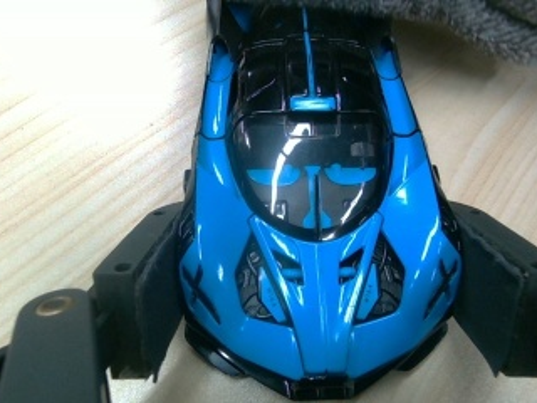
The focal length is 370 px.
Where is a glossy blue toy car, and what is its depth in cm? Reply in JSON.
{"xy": [319, 266], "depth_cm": 7.5}
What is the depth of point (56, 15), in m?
0.168
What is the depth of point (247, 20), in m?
0.106
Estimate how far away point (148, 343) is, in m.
0.065
